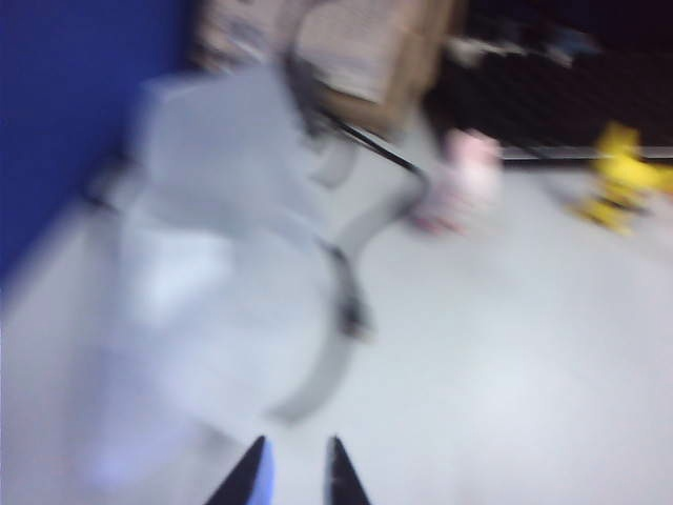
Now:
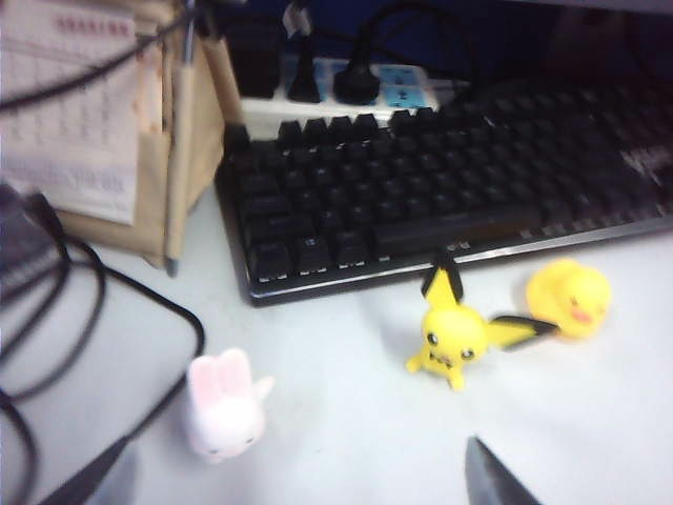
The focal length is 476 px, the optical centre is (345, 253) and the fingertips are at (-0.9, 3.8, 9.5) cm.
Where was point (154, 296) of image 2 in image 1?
[390, 157]
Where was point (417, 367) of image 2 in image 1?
[586, 216]
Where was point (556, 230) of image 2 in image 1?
out of view
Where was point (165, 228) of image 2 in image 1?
[405, 109]
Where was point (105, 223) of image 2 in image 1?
[360, 102]
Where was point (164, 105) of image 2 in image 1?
[427, 15]
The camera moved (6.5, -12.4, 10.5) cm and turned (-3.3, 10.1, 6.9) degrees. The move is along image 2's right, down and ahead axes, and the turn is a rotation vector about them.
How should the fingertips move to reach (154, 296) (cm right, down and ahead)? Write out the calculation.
Match in image 1: (390, 157)
Lens distortion: small
Without the rotation = (390, 157) rotated by (3.3, -10.1, -6.9) degrees = (292, 128)
Disparity in y = 128 - 296 = -168 px
Pixels from centre = 128 - 253 = -125 px
Depth = (focal length · move down - pixels from centre · move ahead) / disparity = (476 · (-12.4) - (-125) · 10.5) / (-168) = (-5902.4 - (-1312.5)) / (-168) = -4589.9 / (-168) = 27.3 cm
Right of the camera = (x - centre x) · depth / focal length = (154 - 345) · 27.3 / 476 = -11.0 cm
Down from the camera = (y - centre y) · depth / focal length = (296 - 253) · 27.3 / 476 = 2.5 cm
From the fingertips = (right, down, depth) - fingertips = (-11.0, 2.5, 27.3) - (-0.9, 3.8, 9.5) = (-10.1, -1.3, 17.8) cm
Would the fingertips close on that exact spot? no
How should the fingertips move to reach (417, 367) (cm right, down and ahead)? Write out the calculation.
Match in image 1: (586, 216)
Lens distortion: small
Without the rotation = (586, 216) rotated by (3.3, -10.1, -6.9) degrees = (483, 170)
Disparity in y = 170 - 367 = -197 px
Pixels from centre = 170 - 253 = -83 px
Depth = (focal length · move down - pixels from centre · move ahead) / disparity = (476 · (-12.4) - (-83) · 10.5) / (-197) = (-5902.4 - (-871.5)) / (-197) = -5030.9 / (-197) = 25.5 cm
Right of the camera = (x - centre x) · depth / focal length = (417 - 345) · 25.5 / 476 = 3.9 cm
Down from the camera = (y - centre y) · depth / focal length = (367 - 253) · 25.5 / 476 = 6.1 cm
From the fingertips = (right, down, depth) - fingertips = (3.9, 6.1, 25.5) - (-0.9, 3.8, 9.5) = (4.8, 2.3, 16.0) cm
Would the fingertips close on that exact spot? no
